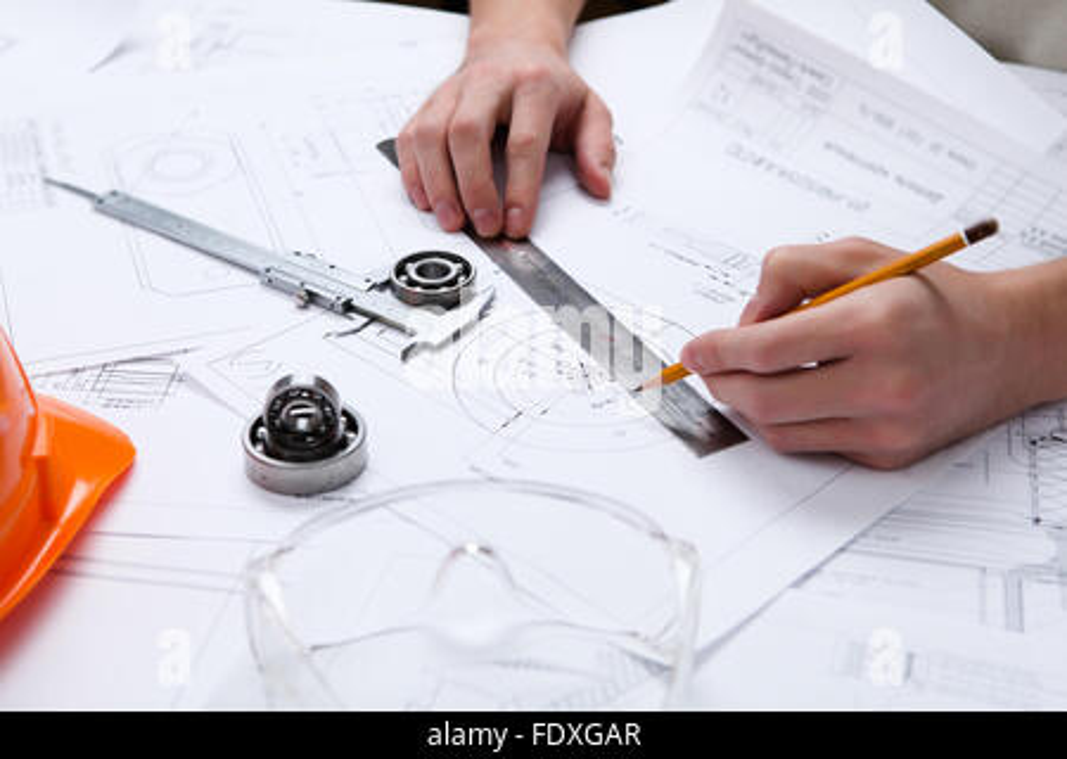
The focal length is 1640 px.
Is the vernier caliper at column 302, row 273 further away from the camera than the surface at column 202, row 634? Yes
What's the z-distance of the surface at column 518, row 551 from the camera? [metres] 0.638 metres
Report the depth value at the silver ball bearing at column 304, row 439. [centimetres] 68.1 centimetres
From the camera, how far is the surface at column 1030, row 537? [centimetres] 67.1 centimetres
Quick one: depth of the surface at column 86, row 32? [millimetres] 1069 millimetres
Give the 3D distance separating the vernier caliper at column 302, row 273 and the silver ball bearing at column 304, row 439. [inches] 6.2 inches
